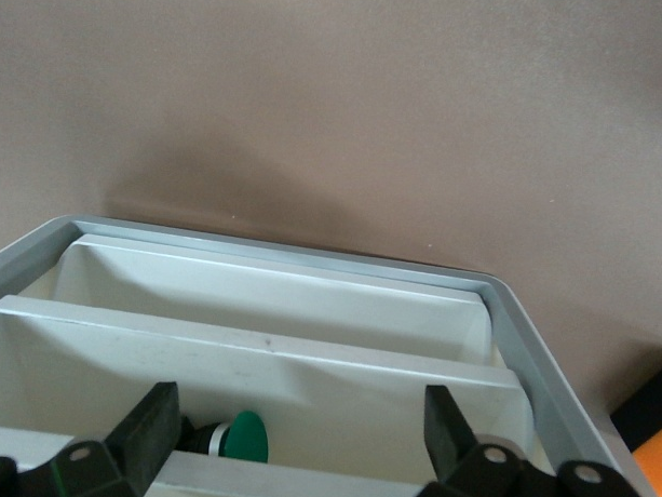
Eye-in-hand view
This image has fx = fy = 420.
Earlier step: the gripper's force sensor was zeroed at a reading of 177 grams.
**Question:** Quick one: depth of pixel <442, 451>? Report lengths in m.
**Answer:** 0.128 m

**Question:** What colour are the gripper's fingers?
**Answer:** The gripper's fingers are black.

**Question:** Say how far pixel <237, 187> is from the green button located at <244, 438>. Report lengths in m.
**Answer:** 0.141 m

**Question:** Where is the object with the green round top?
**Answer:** It is inside the white compartment, between the two gripper fingers.

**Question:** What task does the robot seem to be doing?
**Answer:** Picking up or placing the green-topped object in a white container

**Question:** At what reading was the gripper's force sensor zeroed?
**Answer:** 177 grams

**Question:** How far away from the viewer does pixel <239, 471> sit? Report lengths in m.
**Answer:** 0.142 m

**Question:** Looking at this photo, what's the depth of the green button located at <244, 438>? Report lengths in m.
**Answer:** 0.204 m

